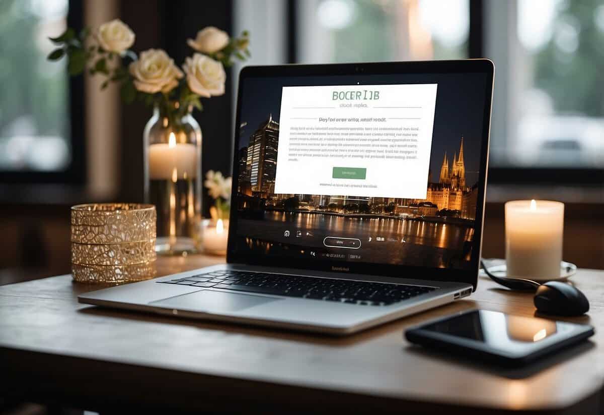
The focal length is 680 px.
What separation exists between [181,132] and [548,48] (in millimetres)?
1757

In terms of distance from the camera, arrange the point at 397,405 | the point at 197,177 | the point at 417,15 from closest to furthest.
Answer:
the point at 397,405 → the point at 197,177 → the point at 417,15

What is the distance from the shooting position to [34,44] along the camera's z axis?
3328 mm

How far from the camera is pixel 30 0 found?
329cm

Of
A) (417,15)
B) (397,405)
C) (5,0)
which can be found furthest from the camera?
(5,0)

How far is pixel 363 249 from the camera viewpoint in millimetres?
1009

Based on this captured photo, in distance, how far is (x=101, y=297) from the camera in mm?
843

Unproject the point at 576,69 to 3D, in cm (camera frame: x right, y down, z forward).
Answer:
(104, -52, 259)

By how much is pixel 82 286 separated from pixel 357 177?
0.44 m

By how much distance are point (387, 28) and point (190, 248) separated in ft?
5.88

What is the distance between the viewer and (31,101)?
132 inches

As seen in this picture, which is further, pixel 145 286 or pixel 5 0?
pixel 5 0

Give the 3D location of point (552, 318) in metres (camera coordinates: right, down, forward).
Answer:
(0.30, 0.13, 0.81)

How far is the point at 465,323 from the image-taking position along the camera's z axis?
71cm

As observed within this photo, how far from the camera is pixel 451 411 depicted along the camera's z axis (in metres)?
0.52

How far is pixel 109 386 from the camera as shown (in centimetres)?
63

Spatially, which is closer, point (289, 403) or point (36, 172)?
point (289, 403)

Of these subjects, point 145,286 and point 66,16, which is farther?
point 66,16

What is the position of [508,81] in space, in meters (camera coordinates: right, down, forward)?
(0.79, -0.48, 2.60)

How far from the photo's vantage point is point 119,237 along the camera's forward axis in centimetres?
101

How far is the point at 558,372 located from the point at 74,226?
723 mm

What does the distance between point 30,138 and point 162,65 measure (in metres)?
2.34

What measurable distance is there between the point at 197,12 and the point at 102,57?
165 centimetres
